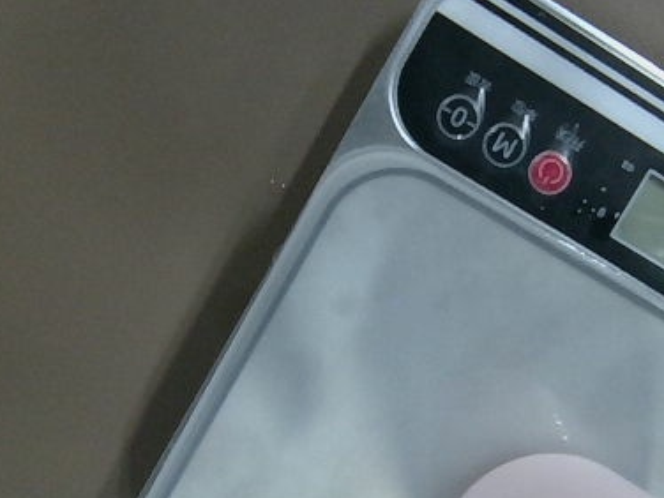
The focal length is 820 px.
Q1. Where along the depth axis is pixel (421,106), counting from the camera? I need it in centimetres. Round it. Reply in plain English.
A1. The z-distance from the camera to pixel (421,106) is 22 centimeters.

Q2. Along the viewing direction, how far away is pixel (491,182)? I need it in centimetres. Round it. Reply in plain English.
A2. The photo places pixel (491,182) at a depth of 22 centimeters.

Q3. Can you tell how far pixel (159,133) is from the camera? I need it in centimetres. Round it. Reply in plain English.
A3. Pixel (159,133) lies at roughly 24 centimeters from the camera.

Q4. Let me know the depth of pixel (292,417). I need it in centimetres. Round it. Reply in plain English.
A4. The photo places pixel (292,417) at a depth of 21 centimeters.

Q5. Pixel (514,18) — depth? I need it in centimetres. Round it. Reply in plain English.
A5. From the lens, pixel (514,18) is about 21 centimeters away.

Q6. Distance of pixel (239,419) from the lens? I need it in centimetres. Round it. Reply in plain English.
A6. The z-distance from the camera to pixel (239,419) is 21 centimeters.

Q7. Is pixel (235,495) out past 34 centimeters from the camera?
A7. no

